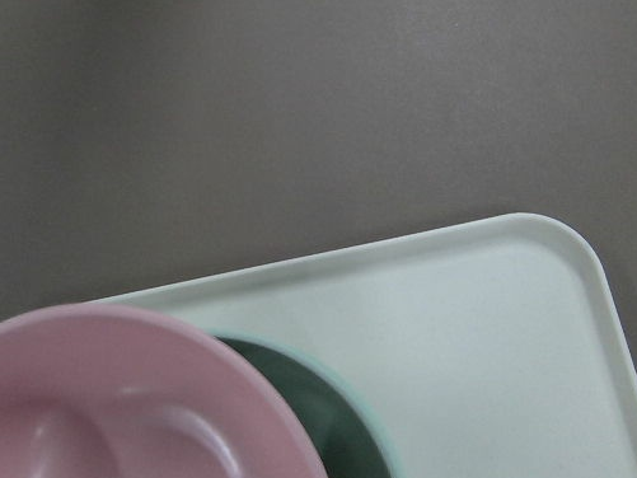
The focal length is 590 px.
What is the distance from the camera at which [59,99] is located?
324mm

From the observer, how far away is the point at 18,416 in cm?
19.6

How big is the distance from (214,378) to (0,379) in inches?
2.77

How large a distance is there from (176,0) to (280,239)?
154 mm

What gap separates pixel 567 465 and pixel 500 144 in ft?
0.497

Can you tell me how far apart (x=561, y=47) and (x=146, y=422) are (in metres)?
0.266

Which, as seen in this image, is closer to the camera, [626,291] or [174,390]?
[174,390]

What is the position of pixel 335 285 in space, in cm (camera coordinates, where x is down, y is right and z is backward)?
(2.3, 0.8, -28.7)

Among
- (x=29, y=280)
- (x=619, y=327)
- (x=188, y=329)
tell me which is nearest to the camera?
(x=188, y=329)

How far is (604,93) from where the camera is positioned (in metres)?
0.299

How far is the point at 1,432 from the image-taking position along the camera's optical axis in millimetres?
195

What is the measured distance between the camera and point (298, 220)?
29.7cm

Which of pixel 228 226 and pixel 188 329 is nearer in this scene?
pixel 188 329

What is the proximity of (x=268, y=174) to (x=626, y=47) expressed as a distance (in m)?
0.191

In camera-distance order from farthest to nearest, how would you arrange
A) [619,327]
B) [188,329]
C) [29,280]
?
[29,280]
[619,327]
[188,329]

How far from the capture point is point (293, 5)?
325 mm

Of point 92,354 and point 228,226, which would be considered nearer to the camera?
point 92,354

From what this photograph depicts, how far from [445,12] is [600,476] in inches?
9.31

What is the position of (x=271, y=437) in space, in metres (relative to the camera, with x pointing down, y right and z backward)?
(0.065, -0.015, -0.191)

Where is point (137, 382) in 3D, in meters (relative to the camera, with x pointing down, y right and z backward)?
(0.050, -0.063, -0.201)

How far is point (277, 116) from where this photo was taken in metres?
0.310

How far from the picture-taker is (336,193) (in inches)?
11.75

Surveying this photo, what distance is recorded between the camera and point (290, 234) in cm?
29.6
